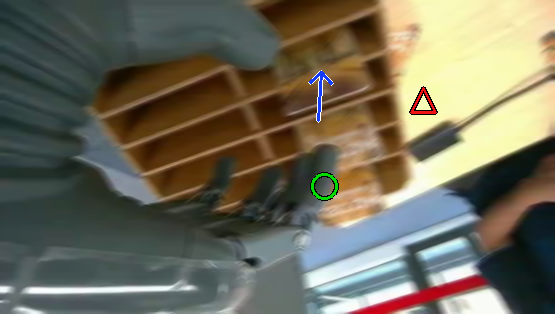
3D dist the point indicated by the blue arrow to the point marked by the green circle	3.2 inches
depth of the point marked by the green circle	5.5 inches
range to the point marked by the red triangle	13.8 inches
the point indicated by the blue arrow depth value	7.1 inches
